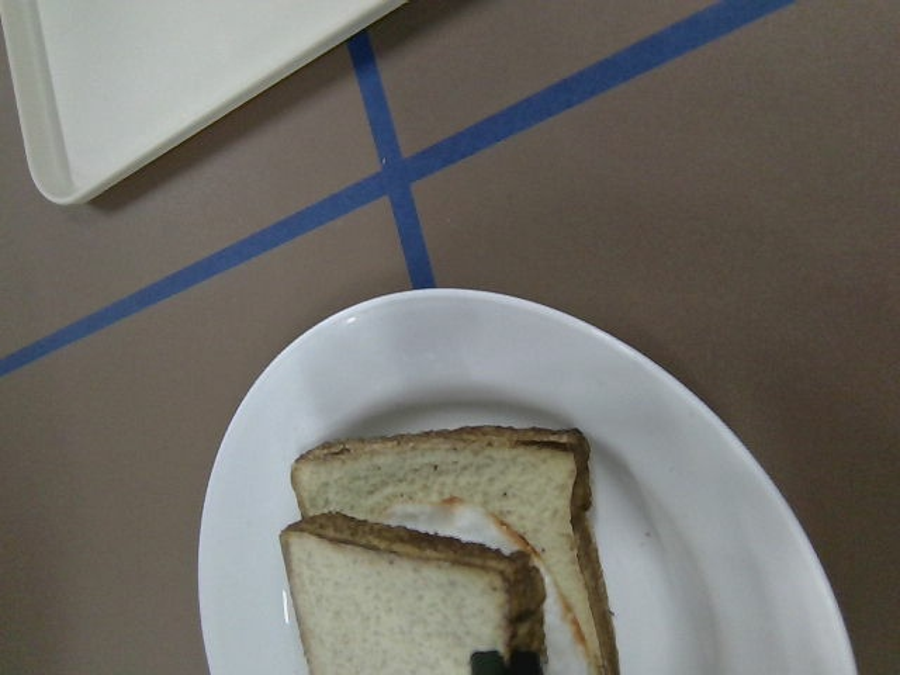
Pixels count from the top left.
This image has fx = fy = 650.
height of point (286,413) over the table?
Relative to the table, the height of point (286,413) is 2.9 cm.
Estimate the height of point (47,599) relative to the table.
Measured up from the table, point (47,599) is at 0.0 cm.
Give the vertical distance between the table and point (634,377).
Measured up from the table, point (634,377) is at 3.4 cm.
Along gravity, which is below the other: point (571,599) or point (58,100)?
The one that's lower is point (58,100).
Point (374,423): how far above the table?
Point (374,423) is 2.0 cm above the table.
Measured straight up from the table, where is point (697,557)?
Point (697,557) is 1.9 cm above the table.
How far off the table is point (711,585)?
Measured up from the table, point (711,585) is at 1.9 cm.
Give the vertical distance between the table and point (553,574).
Relative to the table, the height of point (553,574) is 2.5 cm.
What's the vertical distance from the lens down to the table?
The camera is 21.2 cm above the table.
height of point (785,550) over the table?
Point (785,550) is 3.3 cm above the table.
